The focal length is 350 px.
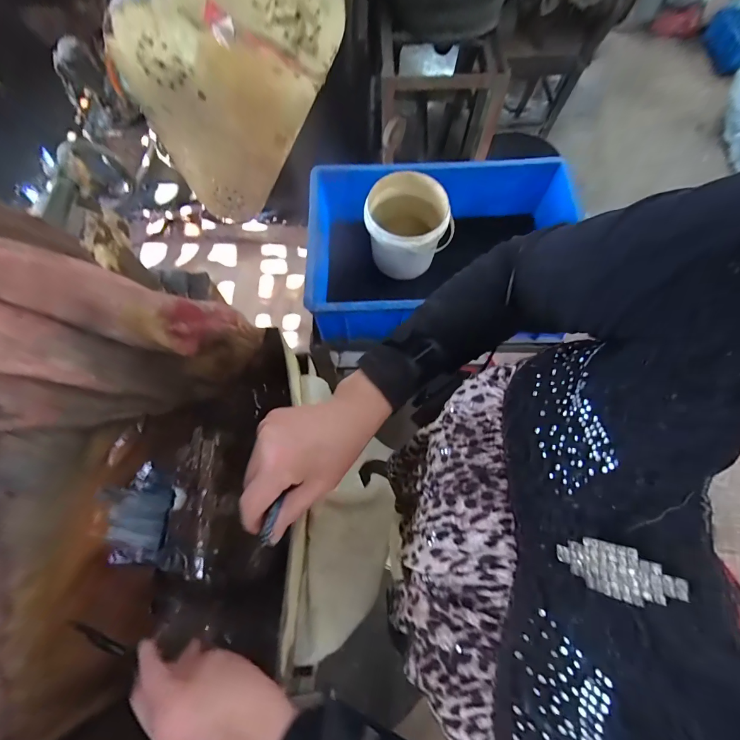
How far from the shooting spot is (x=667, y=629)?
13.6 cm

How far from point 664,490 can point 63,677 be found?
56.5cm

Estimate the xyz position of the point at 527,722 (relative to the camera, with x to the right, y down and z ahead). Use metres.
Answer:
(0.073, 0.164, 0.163)

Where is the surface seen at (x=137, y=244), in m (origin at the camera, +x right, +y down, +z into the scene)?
(-1.075, -0.580, 1.621)

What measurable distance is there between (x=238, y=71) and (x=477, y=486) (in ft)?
3.818

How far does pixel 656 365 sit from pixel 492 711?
186mm

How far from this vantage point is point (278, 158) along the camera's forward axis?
1149 mm

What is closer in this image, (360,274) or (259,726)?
(259,726)

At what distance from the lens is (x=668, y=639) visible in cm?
13.5

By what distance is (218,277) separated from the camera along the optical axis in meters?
1.572

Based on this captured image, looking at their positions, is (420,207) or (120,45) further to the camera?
(120,45)

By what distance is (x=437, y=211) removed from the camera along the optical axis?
2.341 feet

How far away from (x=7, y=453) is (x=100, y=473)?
106 millimetres

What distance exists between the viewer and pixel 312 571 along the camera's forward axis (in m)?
0.484

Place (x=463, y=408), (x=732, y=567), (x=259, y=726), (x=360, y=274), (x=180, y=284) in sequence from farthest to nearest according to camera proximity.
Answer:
(x=360, y=274), (x=180, y=284), (x=259, y=726), (x=463, y=408), (x=732, y=567)

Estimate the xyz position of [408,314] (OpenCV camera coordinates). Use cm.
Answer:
(6.5, -9.4, 59.4)

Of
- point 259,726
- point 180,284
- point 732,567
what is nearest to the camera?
point 732,567

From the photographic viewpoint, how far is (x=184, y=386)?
53.3 cm

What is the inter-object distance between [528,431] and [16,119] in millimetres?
2518

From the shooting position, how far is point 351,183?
2.320 feet

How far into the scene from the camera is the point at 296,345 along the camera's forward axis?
55.64 inches

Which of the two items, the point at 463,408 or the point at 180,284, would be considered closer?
the point at 463,408

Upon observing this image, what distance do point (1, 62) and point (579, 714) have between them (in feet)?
8.493
